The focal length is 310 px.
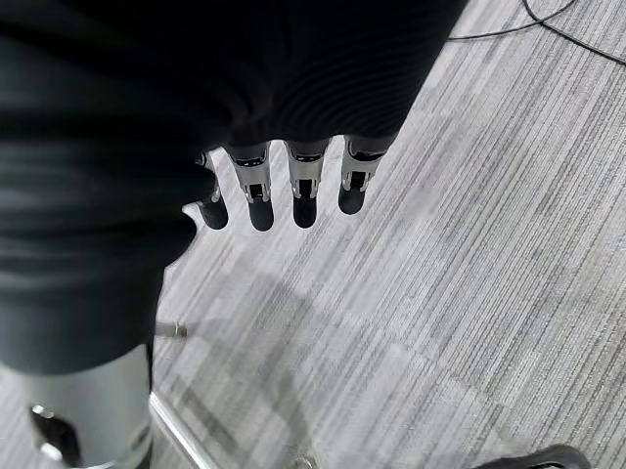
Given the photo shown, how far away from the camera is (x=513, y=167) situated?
0.59m

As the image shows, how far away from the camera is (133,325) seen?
2.33 inches

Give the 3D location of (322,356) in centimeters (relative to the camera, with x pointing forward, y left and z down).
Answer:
(62.9, -5.0, 21.9)

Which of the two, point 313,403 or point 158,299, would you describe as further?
point 313,403

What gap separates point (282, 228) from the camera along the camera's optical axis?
2.445 feet

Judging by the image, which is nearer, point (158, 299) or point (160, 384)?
point (158, 299)

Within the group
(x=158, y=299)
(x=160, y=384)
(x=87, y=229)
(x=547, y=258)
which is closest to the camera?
(x=87, y=229)

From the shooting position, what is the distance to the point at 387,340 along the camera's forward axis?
1.920 feet

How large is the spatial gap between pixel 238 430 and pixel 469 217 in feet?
2.08

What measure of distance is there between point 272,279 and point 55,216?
0.68m

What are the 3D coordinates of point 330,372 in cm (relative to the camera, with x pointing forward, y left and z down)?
(61.3, -6.4, 24.7)

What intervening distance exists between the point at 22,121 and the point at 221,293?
0.75 m

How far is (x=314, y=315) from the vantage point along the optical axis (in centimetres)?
65.8

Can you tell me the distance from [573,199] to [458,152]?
211 mm

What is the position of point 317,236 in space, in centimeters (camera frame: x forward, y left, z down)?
(70.2, -4.5, -2.7)

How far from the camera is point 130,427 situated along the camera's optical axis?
7.2 centimetres

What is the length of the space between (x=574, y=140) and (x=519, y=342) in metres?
0.39

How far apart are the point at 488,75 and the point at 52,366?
0.84m

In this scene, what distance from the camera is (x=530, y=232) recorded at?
54.5cm

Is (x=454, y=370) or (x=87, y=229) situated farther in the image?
(x=454, y=370)

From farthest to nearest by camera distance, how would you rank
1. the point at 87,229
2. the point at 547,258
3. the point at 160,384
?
the point at 160,384 > the point at 547,258 > the point at 87,229

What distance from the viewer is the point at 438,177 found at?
0.63 m

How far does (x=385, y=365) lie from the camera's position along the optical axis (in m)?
0.57
